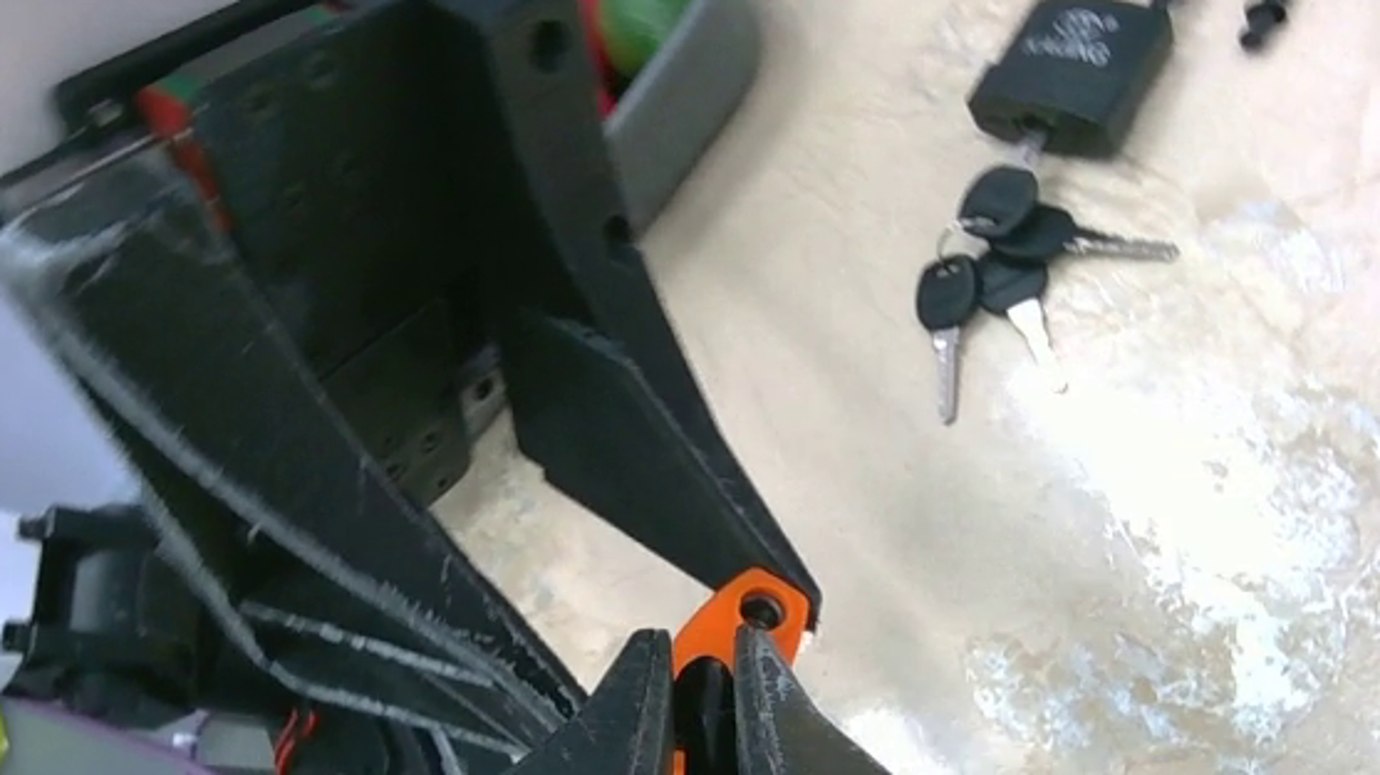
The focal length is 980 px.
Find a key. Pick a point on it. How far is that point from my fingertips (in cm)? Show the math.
Where the fingertips would meet: pixel (706, 650), depth ≈ 14.9 cm
Key: pixel (947, 288), depth ≈ 35.9 cm
Ahead = object depth - fingertip depth = 35.9 - 14.9 = 21.0 cm
Right of the fingertips ≈ 8.7 cm
Down from the fingertips ≈ -10.8 cm
Distance = √(ahead² + right² + down²) = √(21.0² + 8.7² + (-10.8)²) = 25.2 cm
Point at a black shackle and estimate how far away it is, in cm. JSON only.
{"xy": [1267, 11], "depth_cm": 32.0}
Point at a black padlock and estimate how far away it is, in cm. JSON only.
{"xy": [1069, 85], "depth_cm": 33.2}
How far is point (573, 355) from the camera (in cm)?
17.0
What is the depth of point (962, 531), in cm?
34.1
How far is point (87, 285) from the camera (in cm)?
10.6
